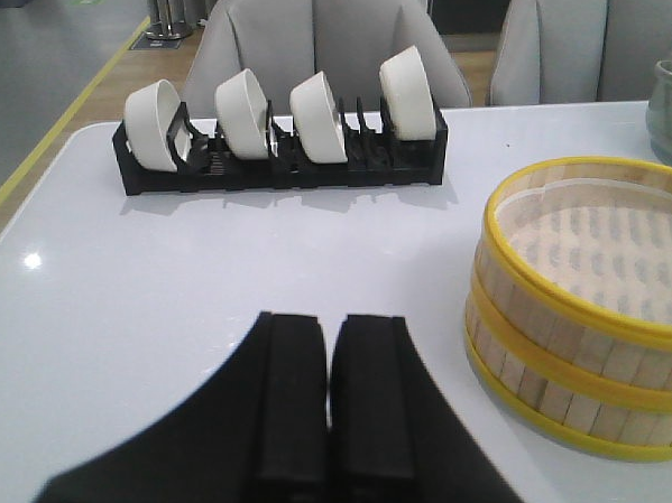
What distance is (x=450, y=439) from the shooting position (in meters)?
0.09

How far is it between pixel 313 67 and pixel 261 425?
3.209ft

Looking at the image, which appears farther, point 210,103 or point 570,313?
point 210,103

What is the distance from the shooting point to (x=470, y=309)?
0.47m

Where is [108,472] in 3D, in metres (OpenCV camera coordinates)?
(-0.029, 0.028, 0.070)

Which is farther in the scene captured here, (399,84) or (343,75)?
(343,75)

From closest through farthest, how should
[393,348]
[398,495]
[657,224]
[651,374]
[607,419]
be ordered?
1. [398,495]
2. [393,348]
3. [651,374]
4. [607,419]
5. [657,224]

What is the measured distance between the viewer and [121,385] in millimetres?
461

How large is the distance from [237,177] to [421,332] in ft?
1.05

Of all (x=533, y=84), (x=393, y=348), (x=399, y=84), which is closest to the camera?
(x=393, y=348)

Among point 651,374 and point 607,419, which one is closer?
point 651,374

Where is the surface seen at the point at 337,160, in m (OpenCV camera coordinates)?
(0.001, -0.114, 0.684)

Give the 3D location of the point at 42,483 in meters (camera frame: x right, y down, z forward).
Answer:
(-0.207, 0.163, 0.395)

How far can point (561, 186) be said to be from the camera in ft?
1.59

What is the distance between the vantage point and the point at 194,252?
60.1 centimetres

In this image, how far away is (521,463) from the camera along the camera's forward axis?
0.41 metres

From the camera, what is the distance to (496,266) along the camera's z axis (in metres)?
0.40

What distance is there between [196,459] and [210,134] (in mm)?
778

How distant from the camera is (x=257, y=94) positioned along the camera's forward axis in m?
0.72

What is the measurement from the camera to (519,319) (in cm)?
39.4

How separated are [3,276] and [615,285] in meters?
0.57

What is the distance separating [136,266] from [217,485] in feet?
1.81

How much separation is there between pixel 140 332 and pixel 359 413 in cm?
46.0
